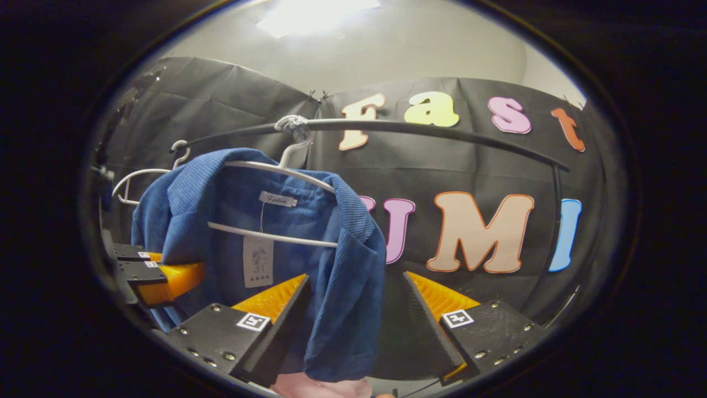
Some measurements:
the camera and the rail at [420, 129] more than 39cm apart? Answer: no
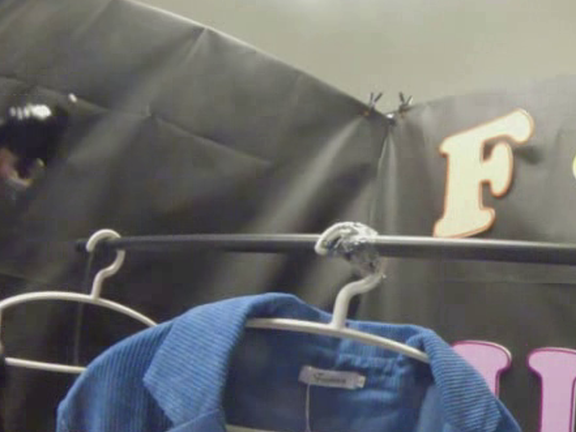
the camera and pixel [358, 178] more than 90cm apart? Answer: yes
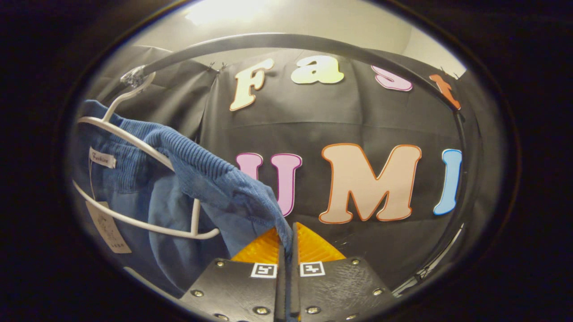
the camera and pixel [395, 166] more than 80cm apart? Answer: no
